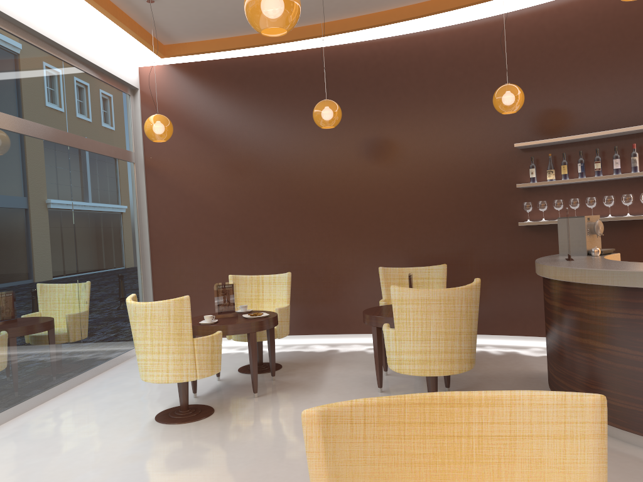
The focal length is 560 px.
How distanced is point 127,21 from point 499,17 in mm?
4214

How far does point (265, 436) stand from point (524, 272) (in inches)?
148

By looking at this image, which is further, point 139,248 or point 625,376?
point 139,248

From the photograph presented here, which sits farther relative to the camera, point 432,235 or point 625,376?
point 432,235

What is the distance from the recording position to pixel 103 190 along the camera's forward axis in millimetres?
6558

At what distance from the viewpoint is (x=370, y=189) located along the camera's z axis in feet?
23.1

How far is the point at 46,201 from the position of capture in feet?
17.8

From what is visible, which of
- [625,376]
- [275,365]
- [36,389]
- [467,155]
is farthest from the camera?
[467,155]

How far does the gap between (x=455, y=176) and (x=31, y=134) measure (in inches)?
180

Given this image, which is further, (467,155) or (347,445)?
(467,155)

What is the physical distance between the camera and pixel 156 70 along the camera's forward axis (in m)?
7.48

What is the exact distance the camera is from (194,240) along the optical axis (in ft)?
24.5

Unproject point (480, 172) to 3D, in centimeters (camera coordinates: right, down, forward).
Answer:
(187, -80, 655)

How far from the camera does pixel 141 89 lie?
24.6 feet

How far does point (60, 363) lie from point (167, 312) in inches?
80.6

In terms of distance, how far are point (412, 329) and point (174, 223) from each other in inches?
175

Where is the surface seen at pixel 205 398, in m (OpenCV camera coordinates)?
(-1.05, 1.42, 5.04)

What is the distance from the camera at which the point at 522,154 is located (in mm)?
6313

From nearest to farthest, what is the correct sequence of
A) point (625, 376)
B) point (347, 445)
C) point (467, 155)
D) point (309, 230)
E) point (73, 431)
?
point (347, 445)
point (625, 376)
point (73, 431)
point (467, 155)
point (309, 230)

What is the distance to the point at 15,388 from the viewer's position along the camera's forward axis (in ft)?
15.8

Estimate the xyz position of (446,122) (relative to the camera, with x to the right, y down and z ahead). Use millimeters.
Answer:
(1506, -1423, 6695)

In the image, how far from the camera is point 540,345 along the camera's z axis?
6.32m

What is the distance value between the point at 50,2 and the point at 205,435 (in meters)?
4.47
